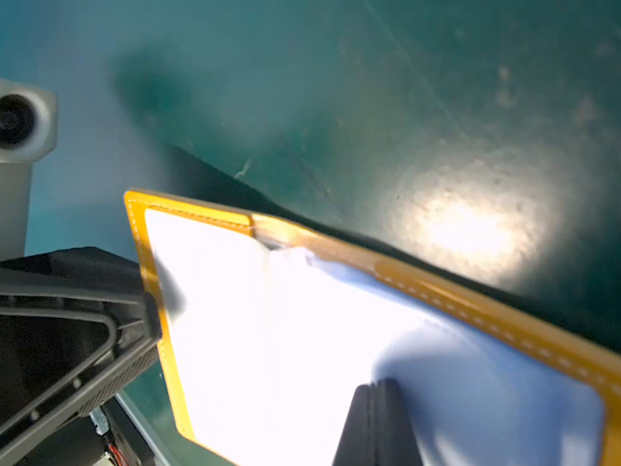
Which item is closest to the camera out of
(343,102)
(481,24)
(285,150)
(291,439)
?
(481,24)

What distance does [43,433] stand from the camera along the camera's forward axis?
156 mm

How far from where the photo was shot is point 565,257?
0.062 meters

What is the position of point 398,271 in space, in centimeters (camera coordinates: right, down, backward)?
(1.9, 0.7, -8.8)

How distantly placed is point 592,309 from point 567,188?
0.019m

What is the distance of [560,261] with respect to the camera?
0.063 metres

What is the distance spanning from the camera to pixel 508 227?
0.068 metres

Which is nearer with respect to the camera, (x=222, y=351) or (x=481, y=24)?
(x=481, y=24)

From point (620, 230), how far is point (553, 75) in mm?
24

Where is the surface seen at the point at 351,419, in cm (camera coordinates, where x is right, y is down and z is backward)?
(0.9, 3.3, -8.4)

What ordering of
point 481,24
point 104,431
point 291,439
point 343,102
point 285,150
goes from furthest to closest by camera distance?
point 104,431 > point 291,439 > point 285,150 > point 343,102 > point 481,24

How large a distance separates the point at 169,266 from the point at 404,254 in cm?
9.2

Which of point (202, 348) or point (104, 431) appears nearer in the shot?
point (202, 348)

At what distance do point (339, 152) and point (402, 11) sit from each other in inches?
1.30

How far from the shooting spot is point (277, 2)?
3.50 inches

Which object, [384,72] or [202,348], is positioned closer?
[384,72]

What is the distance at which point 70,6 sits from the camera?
18.1cm

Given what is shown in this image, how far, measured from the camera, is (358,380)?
0.102 meters

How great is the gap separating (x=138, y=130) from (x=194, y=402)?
0.103 m

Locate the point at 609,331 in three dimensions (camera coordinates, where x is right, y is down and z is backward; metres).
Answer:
(0.048, 0.015, -0.062)

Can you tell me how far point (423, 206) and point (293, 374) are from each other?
6.9 cm

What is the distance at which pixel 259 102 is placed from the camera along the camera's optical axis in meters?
0.107

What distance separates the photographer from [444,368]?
0.082 m
